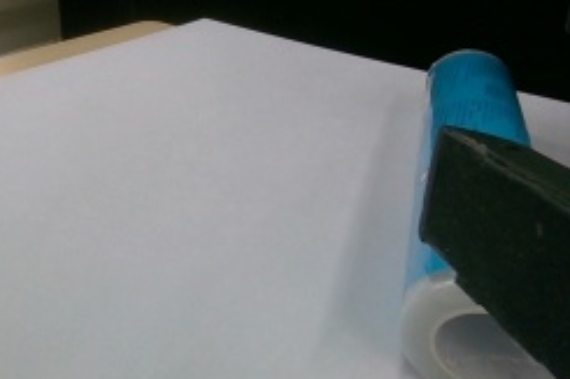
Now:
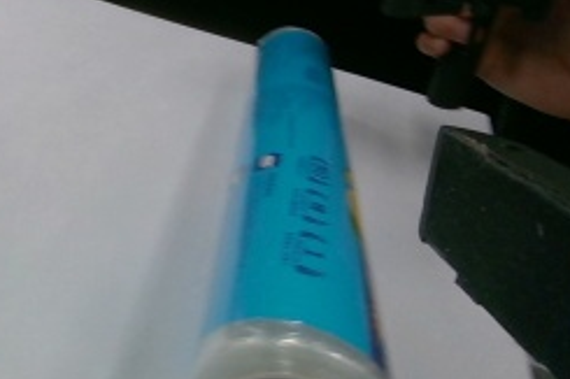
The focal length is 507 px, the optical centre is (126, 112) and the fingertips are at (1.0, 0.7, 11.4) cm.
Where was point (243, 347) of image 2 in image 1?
[441, 288]
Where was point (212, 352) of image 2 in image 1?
[416, 295]
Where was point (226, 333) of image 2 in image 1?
[428, 279]
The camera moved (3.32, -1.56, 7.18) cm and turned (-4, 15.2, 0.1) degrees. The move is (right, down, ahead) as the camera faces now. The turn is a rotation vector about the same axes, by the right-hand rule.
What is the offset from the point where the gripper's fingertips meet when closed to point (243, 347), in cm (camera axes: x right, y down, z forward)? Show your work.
Match in image 1: (441, 288)
Lens distortion: small
With the camera's turn undone = (441, 288) rotated by (4, -15.2, -0.1) degrees = (274, 231)
Shift in y = 231 - 347 = -116 px
Pixels from centre = 231 - 112 = 119 px
Depth = (focal length * move down - pixels from centre * move ahead) / shift = (507 * (-1.56) - 119 * 7.18) / (-116) = (-790.92 - 854.42) / (-116) = -1645.34 / (-116) = 14.2 cm
Right of the camera = (x - centre x) * depth / focal length = (243 - 126) * 14.2 / 507 = 3.3 cm
Down from the camera = (y - centre y) * depth / focal length = (347 - 112) * 14.2 / 507 = 6.6 cm
Offset = (right, down, depth) - fingertips = (3.3, 6.6, 14.2) - (1.0, 0.7, 11.4) = (2.3, 5.9, 2.8) cm
Between the fingers? no
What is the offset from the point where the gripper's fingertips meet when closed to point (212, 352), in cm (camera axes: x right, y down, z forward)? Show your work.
Match in image 1: (416, 295)
Lens distortion: small
With the camera's turn undone = (416, 295) rotated by (4, -15.2, -0.1) degrees = (254, 239)
Shift in y = 239 - 352 = -113 px
Pixels from centre = 239 - 112 = 127 px
Depth = (focal length * move down - pixels from centre * move ahead) / shift = (507 * (-1.56) - 127 * 7.18) / (-113) = (-790.92 - 911.86) / (-113) = -1702.78 / (-113) = 15.1 cm
Right of the camera = (x - centre x) * depth / focal length = (212 - 126) * 15.1 / 507 = 2.6 cm
Down from the camera = (y - centre y) * depth / focal length = (352 - 112) * 15.1 / 507 = 7.1 cm
Offset = (right, down, depth) - fingertips = (2.6, 7.1, 15.1) - (1.0, 0.7, 11.4) = (1.6, 6.4, 3.7) cm
Between the fingers? no
